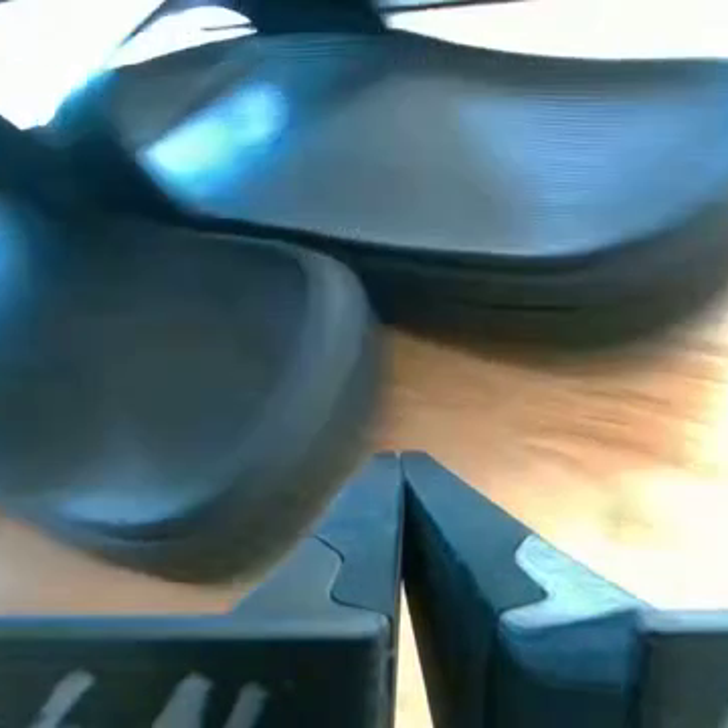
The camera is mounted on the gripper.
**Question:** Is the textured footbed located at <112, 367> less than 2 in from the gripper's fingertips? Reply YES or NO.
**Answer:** NO

